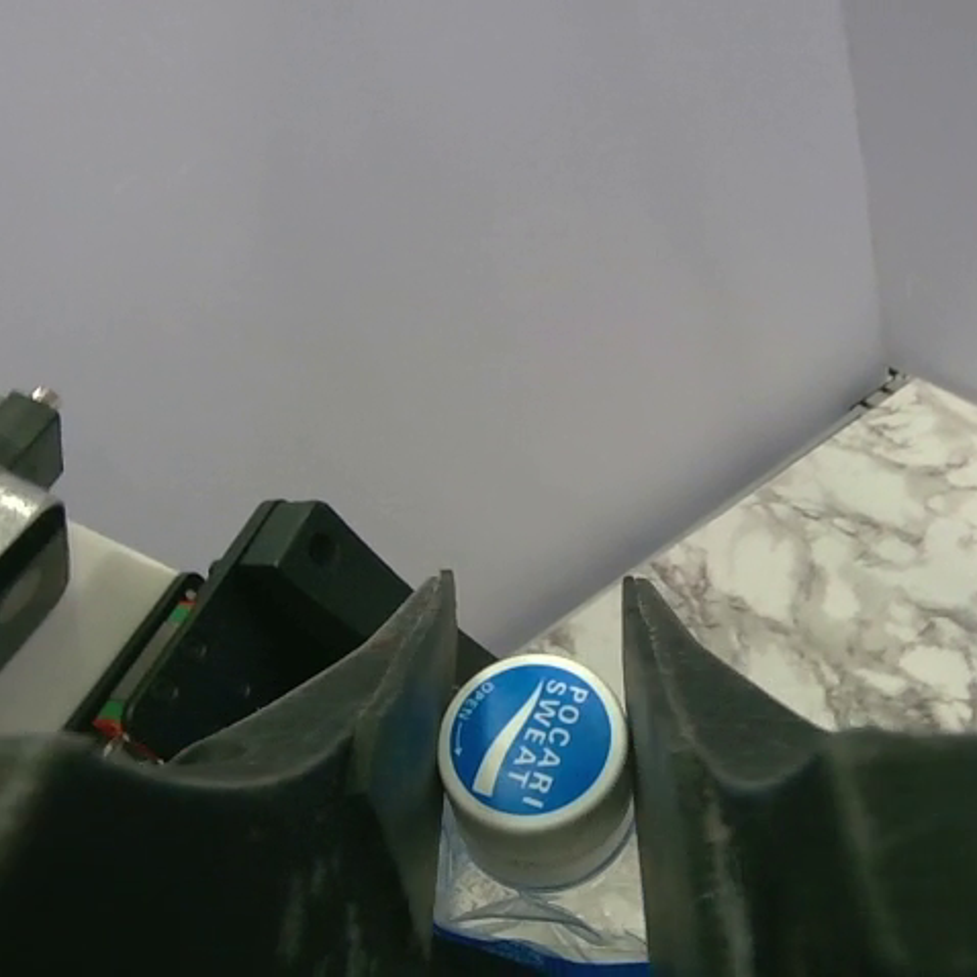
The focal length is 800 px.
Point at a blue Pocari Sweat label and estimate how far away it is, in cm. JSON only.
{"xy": [528, 732], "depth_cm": 12.1}
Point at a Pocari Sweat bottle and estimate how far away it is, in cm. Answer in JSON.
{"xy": [538, 886], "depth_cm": 11.9}
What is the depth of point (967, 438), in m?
0.785
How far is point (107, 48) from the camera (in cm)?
44.6
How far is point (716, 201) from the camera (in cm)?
69.4
